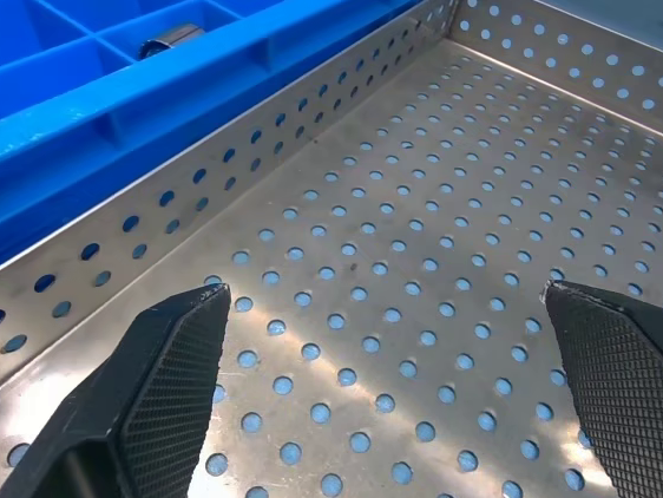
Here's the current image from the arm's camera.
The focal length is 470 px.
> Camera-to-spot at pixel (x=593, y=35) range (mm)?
Its depth is about 275 millimetres.
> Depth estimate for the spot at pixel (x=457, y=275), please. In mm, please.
204 millimetres or so.
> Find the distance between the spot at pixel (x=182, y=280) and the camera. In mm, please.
Roughly 189 millimetres.
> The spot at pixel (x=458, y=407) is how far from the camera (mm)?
Looks like 169 millimetres.
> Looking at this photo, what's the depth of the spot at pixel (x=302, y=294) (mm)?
About 190 millimetres.
